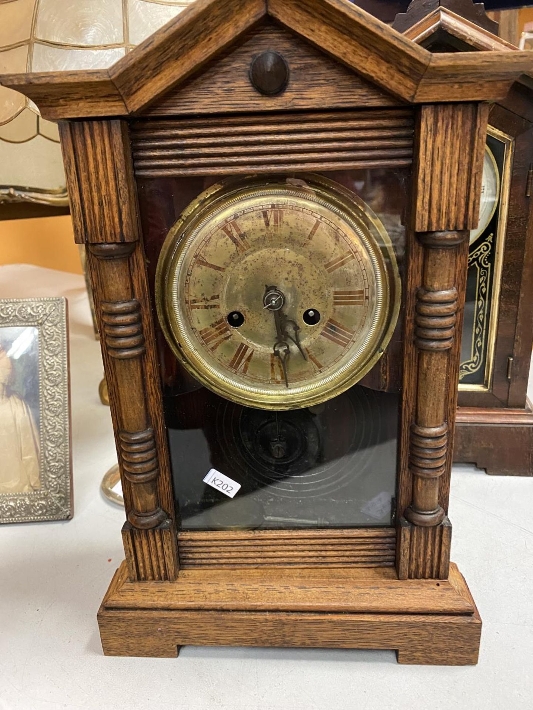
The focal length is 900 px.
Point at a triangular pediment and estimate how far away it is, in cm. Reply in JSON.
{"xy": [295, 95], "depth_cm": 54.5}
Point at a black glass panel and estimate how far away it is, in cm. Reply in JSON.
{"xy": [480, 291], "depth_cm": 82.3}
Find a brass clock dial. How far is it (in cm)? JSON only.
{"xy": [278, 290], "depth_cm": 58.7}
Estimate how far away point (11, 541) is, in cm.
77.6
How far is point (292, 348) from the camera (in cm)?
60.0
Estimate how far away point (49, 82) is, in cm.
52.9
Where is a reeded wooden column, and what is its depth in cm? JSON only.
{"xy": [435, 327], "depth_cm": 57.6}
